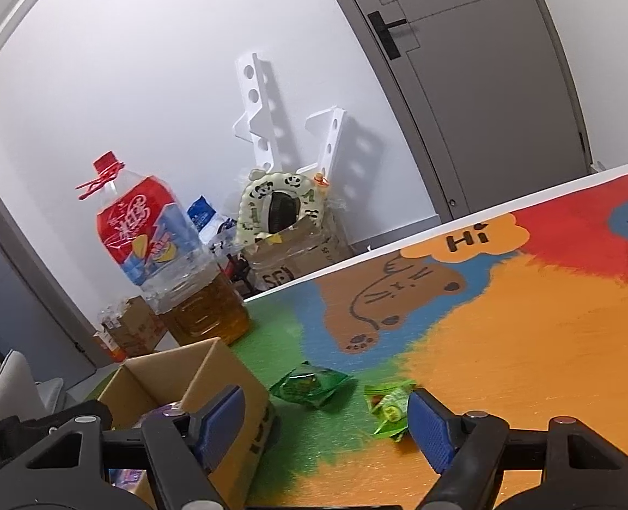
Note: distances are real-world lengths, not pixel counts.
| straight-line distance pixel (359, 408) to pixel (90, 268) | 266 cm |
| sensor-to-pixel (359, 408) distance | 32 cm |
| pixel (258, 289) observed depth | 216 cm |
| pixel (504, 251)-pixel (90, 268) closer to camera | pixel (504, 251) |
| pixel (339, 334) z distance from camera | 42 cm |
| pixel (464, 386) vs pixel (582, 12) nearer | pixel (464, 386) |
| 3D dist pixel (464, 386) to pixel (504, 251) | 18 cm |
